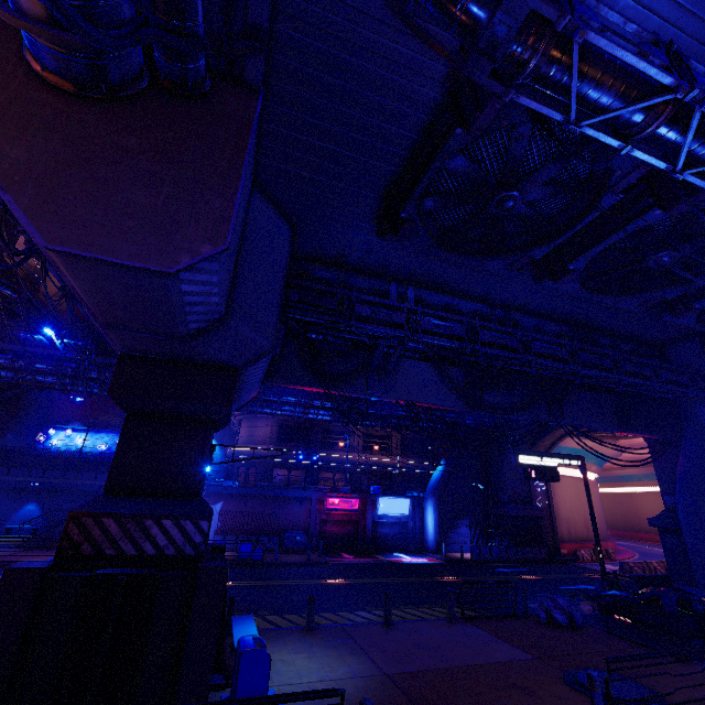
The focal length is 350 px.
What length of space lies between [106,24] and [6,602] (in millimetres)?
10020

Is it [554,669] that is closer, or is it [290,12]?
[290,12]

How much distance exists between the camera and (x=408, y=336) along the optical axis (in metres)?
12.5

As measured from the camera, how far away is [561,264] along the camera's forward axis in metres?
12.1

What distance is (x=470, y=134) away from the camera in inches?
297

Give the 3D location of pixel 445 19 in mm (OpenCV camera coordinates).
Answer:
(1311, -4693, 4965)

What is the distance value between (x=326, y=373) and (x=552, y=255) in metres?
9.12

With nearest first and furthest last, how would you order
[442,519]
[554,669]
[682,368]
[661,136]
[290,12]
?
[661,136], [290,12], [554,669], [682,368], [442,519]

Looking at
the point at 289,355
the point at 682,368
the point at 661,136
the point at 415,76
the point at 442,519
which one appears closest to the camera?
the point at 661,136

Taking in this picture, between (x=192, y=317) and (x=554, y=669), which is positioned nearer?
(x=192, y=317)

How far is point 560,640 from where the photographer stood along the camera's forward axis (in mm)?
12156

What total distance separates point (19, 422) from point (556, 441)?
52.0 meters

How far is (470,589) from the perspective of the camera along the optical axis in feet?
64.4

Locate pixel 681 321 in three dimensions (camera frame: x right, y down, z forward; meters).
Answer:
(13.42, -1.28, 14.39)

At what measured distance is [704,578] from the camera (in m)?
17.1

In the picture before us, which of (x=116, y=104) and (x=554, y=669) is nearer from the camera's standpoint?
(x=116, y=104)

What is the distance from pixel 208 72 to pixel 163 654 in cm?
1190

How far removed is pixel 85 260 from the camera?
18.0 ft

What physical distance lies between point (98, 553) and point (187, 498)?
76.5 inches

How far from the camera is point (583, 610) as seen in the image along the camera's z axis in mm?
16625

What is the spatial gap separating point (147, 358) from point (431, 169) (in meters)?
8.58

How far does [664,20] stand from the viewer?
6.59 metres

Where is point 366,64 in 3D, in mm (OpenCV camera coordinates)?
(292, -6110, 7477)
